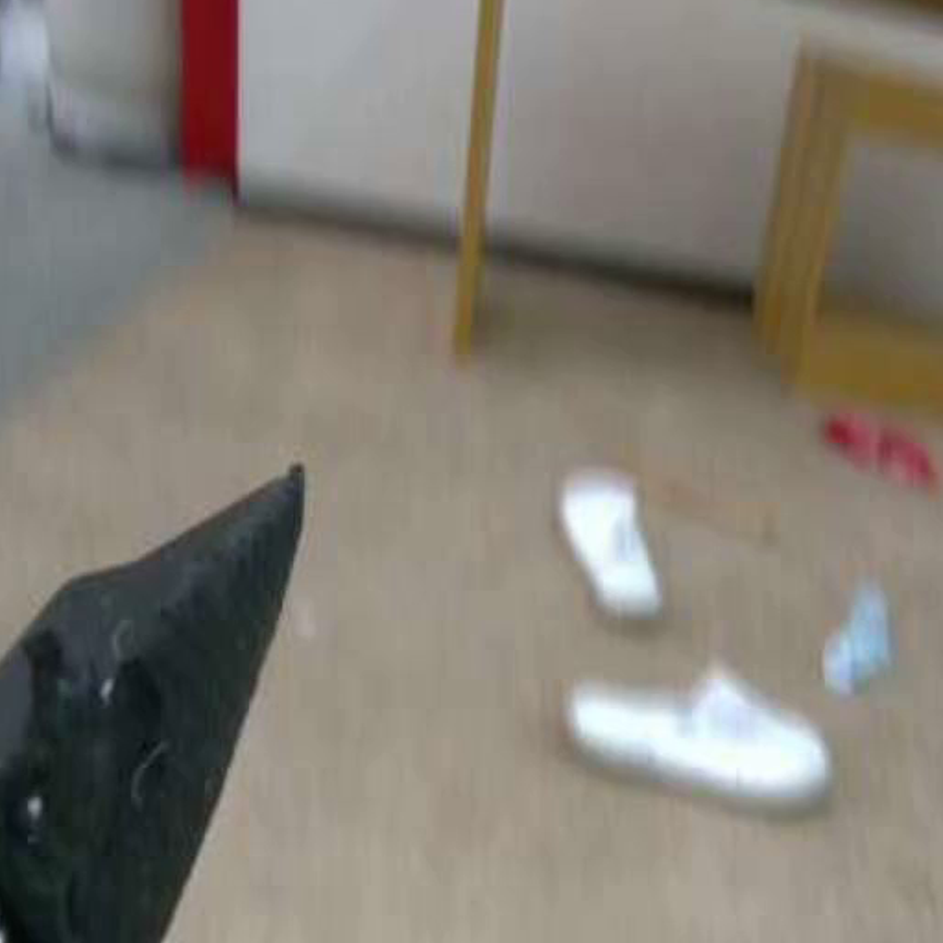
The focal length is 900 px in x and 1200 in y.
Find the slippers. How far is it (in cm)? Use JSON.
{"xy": [702, 739], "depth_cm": 88.6}
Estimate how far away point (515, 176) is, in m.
2.105
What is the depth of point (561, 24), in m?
2.023
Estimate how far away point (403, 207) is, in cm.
210.3
